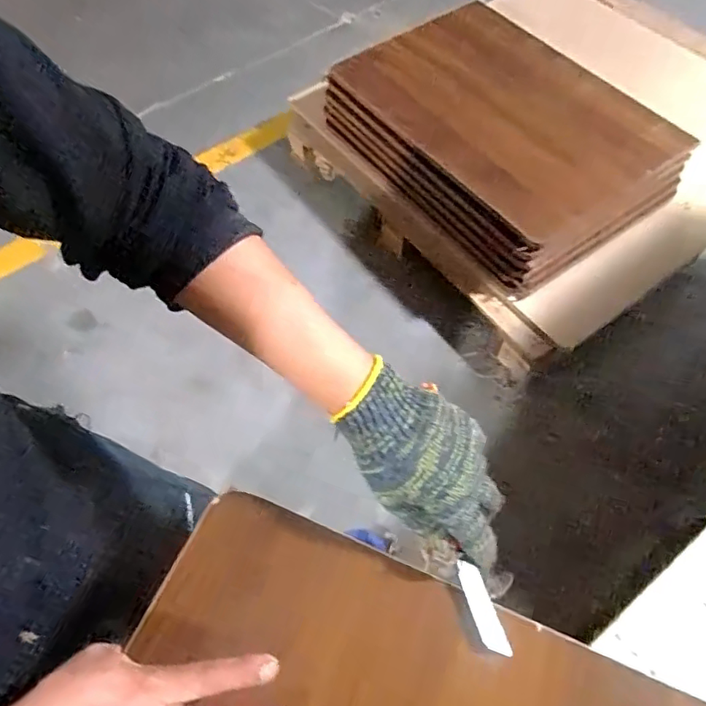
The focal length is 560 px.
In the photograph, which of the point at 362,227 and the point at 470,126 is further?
the point at 362,227

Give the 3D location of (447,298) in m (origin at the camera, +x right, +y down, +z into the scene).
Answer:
(0.241, -0.139, 1.430)

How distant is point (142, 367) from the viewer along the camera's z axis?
4.685ft

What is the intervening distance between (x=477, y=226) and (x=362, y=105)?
17.97 inches

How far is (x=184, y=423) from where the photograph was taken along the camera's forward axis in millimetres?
1391

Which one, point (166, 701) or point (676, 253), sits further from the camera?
point (676, 253)

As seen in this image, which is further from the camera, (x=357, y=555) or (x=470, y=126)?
(x=470, y=126)

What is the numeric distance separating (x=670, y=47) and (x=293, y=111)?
3.900ft

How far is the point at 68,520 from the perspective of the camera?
1.491 ft

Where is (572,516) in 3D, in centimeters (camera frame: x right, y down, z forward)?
(49.2, 36.5, 125.2)

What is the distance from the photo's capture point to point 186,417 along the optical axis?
4.568 ft

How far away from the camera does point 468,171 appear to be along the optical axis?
1.287 metres

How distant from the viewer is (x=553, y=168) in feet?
4.258

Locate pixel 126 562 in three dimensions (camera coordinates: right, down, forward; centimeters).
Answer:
(-20.3, 18.8, 50.2)

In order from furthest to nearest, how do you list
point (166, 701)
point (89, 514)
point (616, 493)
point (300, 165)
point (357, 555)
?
point (300, 165) → point (616, 493) → point (89, 514) → point (357, 555) → point (166, 701)

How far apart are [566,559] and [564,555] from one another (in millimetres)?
10

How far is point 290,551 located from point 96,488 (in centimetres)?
20.4

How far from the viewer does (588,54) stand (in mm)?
1770

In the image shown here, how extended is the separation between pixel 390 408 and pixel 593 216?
3.639ft

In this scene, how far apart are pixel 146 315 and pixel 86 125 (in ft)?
4.095

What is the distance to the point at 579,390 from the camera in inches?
50.45

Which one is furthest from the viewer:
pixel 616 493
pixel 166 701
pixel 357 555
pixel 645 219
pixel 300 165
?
pixel 300 165

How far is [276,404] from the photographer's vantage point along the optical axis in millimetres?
1373
